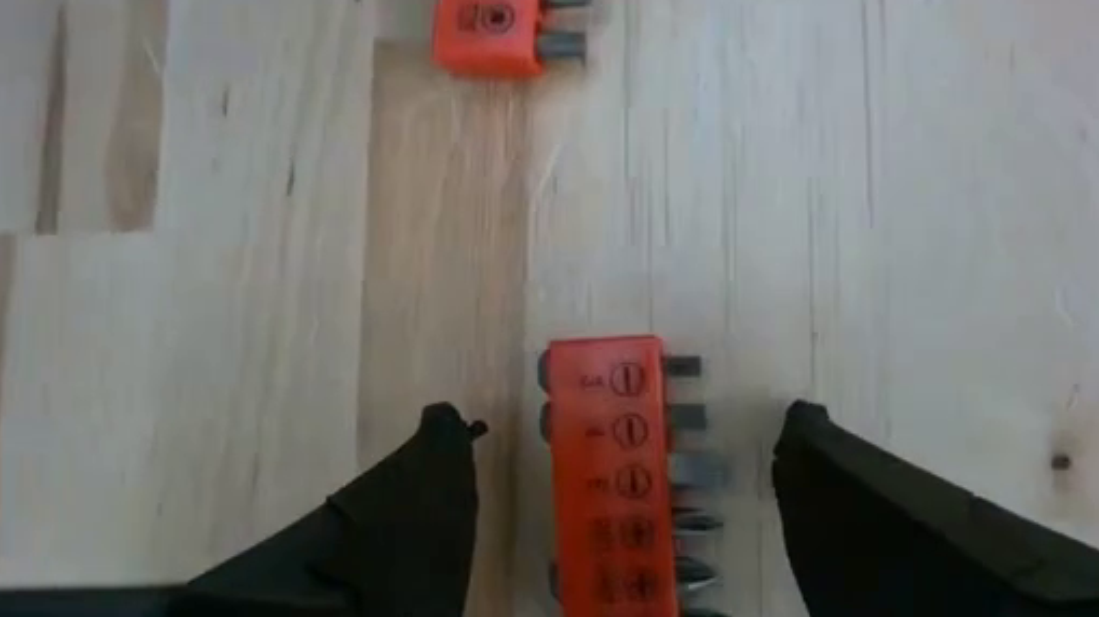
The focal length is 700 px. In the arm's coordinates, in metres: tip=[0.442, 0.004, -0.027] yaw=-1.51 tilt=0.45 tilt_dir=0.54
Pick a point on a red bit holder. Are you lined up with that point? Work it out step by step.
Red bit holder: at (620, 508)
Going straight down, the gripper lands at: (634, 445)
Offset right in the picture ~ -0.001 m
Offset up in the picture ~ -0.008 m
Picture right, in the arm's axes = (cos(yaw), sin(yaw)) = (cos(-1.51), sin(-1.51)) = (0.061, -0.998)
Picture up, in the arm's axes = (-sin(yaw), cos(yaw)) = (0.998, 0.061)
Move = offset right * picture right + offset up * picture up = -0.001 * (0.061, -0.998) + (-0.008) * (0.998, 0.061) = (-0.008, 0.001) m
Target = tip + move = (0.442, 0.004) + (-0.008, 0.001) = (0.434, 0.005) m
Distance to move = sqrt((-0.008)**2 + 0.001**2) = 0.008 m
Lined up (within 0.02 m)? 0.008 < 0.02, so yes
